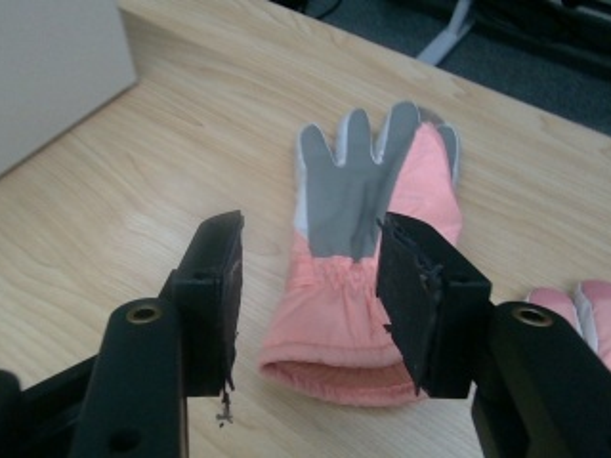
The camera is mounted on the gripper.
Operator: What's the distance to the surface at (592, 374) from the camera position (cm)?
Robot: 5.9 centimetres
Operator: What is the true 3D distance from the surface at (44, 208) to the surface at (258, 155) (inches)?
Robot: 6.1 inches
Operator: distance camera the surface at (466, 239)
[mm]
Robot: 289 millimetres
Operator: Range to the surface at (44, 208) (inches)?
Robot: 10.5 inches
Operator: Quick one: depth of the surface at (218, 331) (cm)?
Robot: 7.5 centimetres
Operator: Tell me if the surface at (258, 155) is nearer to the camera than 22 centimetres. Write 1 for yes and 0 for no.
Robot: 0
